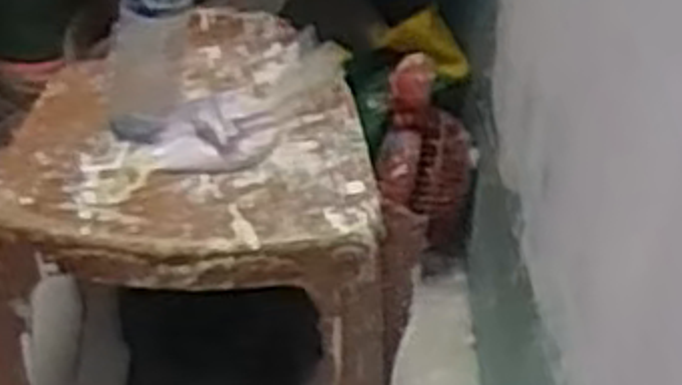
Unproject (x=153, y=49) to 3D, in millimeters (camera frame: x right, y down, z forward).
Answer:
(-261, -201, 1905)

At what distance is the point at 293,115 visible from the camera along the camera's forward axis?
1844 mm

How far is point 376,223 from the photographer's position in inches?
65.45

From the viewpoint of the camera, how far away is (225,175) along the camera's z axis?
176.1cm

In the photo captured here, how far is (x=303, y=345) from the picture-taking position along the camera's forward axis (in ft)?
7.03

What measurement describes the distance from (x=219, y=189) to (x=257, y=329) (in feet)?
1.43

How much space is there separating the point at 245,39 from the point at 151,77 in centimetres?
14.7

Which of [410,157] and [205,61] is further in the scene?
[410,157]

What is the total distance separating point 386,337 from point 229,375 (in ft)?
1.57

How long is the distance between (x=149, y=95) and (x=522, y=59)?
555 millimetres

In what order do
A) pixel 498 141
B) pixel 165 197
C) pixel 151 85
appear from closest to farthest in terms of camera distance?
pixel 165 197 → pixel 151 85 → pixel 498 141

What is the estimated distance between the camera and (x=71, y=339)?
2.19m

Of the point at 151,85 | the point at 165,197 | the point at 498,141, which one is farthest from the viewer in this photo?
the point at 498,141

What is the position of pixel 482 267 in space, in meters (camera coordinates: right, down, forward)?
(0.219, 0.118, 2.172)

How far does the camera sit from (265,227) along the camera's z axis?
1.66 metres

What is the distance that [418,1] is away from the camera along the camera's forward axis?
242.6cm

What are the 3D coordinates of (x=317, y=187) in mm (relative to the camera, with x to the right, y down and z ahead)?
(-30, -6, 1747)

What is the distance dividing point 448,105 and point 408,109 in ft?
0.21

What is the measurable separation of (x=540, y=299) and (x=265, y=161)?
52.9 cm

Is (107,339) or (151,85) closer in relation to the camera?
(151,85)

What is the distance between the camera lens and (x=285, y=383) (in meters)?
2.15

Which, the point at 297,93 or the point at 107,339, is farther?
the point at 107,339

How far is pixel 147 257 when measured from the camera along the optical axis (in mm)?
1593
